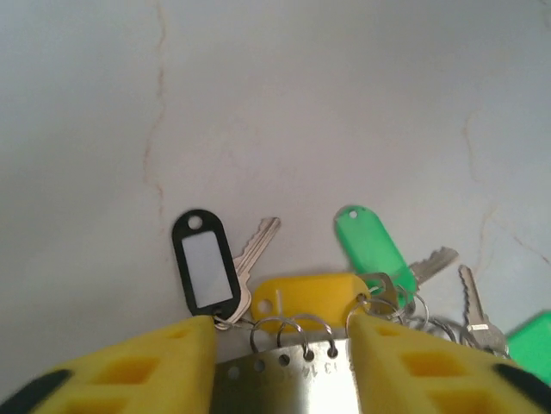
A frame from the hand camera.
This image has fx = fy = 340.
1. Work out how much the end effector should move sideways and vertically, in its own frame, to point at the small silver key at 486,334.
The gripper should go 9.1cm to the right and 4.3cm down.
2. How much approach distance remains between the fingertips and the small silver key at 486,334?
4.0cm in the pointing direction.
